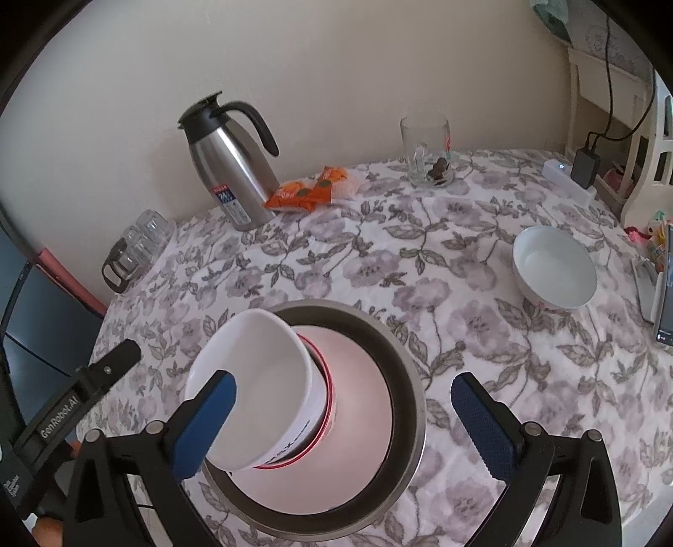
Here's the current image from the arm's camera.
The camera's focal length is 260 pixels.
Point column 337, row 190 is 3.1cm above the table.
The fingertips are 14.3cm off the table.
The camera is 26.6cm above the table.
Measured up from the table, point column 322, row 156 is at 2.6cm.
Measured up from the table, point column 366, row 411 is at 5.5cm.
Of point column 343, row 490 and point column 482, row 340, point column 482, row 340 is lower.
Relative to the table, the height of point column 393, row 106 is 10.5cm.
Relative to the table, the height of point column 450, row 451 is 0.0cm.
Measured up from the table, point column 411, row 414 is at 5.9cm.
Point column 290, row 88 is 20.3cm above the table.
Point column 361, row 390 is 5.5cm above the table.
